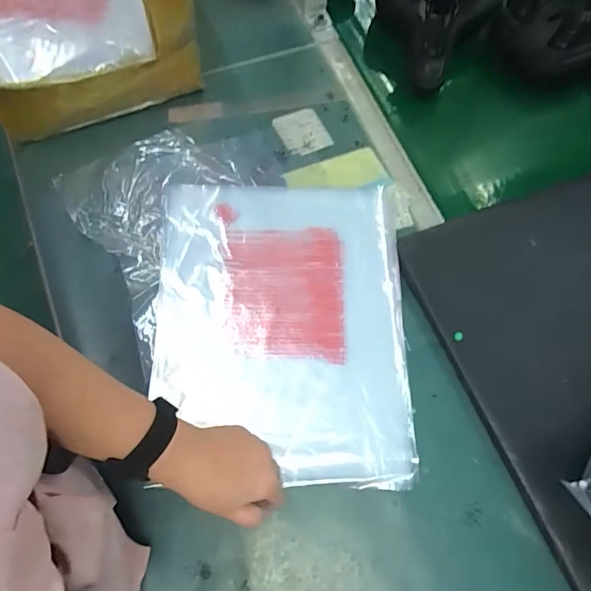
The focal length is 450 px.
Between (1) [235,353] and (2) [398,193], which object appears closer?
(1) [235,353]

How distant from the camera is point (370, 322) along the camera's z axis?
0.58 meters

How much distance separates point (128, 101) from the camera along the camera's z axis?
26.54 inches

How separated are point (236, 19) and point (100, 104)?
297 mm

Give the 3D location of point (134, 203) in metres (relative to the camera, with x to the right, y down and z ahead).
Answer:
(-0.224, -0.125, 0.634)

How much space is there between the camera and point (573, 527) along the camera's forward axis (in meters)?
0.47

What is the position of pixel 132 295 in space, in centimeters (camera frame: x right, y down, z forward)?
(-20.8, 0.2, 57.2)

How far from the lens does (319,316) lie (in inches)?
23.09

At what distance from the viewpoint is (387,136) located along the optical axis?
708 mm

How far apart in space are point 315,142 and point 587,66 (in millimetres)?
437

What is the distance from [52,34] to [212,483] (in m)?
0.67

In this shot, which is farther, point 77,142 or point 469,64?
point 469,64

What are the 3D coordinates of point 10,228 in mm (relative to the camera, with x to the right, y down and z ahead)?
(-1016, -233, 1614)

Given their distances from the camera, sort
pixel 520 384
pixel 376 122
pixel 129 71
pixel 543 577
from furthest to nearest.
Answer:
pixel 376 122 → pixel 129 71 → pixel 520 384 → pixel 543 577

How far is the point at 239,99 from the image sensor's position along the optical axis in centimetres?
72.0

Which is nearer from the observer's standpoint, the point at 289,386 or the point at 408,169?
the point at 289,386

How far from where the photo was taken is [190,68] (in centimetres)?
66.1

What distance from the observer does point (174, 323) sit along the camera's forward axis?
0.57 metres

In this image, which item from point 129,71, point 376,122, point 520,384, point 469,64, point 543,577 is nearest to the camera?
point 543,577

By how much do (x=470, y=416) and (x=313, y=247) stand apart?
29.7 cm

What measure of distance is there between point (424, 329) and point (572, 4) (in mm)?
535

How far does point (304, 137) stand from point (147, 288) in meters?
0.33

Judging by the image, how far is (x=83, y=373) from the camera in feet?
1.17
